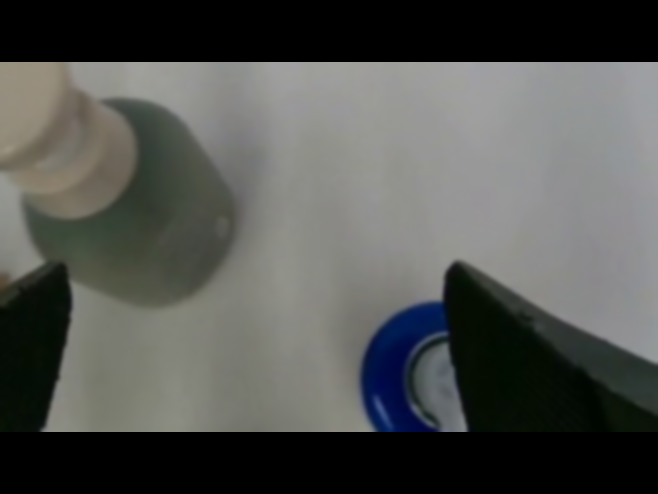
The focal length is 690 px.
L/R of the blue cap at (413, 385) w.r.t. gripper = Right.
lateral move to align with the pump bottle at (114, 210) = 0.055 m left.
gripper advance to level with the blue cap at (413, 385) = 0.009 m.
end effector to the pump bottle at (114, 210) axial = 0.078 m.
